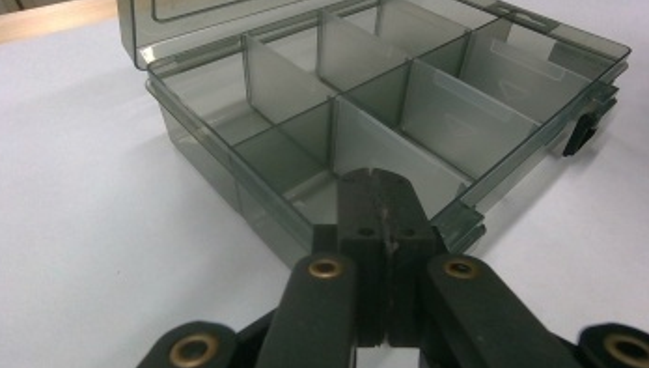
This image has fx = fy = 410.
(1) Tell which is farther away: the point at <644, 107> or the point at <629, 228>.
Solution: The point at <644, 107>
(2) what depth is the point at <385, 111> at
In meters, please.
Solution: 0.189 m
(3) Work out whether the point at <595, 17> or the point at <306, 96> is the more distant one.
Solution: The point at <595, 17>
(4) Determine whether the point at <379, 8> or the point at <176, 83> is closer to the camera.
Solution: The point at <176, 83>
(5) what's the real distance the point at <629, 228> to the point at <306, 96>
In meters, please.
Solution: 0.152 m
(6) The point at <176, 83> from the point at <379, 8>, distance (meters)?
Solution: 0.130 m
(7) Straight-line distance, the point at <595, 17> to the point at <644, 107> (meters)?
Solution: 0.130 m
